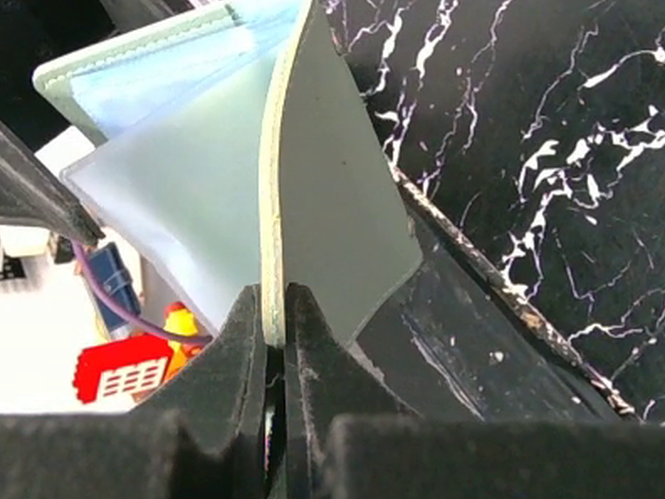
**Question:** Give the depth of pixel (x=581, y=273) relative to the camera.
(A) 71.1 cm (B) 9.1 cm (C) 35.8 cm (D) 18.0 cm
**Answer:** (C)

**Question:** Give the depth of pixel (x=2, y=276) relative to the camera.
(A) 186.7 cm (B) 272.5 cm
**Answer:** (B)

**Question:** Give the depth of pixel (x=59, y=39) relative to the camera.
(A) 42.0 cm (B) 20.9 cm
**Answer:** (B)

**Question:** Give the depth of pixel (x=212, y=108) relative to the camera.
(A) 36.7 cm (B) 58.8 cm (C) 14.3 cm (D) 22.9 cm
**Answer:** (C)

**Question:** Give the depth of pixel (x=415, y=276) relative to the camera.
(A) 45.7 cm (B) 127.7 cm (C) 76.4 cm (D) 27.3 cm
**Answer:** (A)

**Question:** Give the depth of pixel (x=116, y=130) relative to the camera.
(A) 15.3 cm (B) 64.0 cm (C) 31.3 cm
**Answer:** (A)

